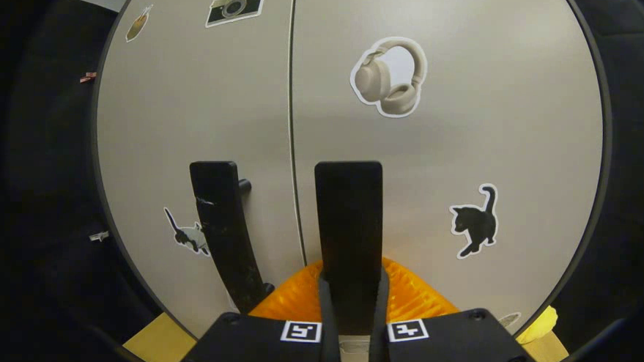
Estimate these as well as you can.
[request] How far away from the viewer does the shoe cabinet @ (467, 105) sit? Answer in a sentence.
[reply] Its depth is about 10.8 cm.
[request] From this vantage point, how far off is point (292, 329)? Tell me briefly.
[reply] 6.7 cm, roughly.
[request] Distance from camera to point (282, 238) minus distance to point (352, 211): what is it? Answer in a sentence.
[reply] Point (282, 238) sits 5.4 cm further back.
[request] What's the depth of point (227, 163) in this frame? Tell me briefly.
[reply] 11.0 cm or so.
[request] i need the depth for point (307, 3)
Tell me briefly.
[reply] Maybe 10.7 cm.
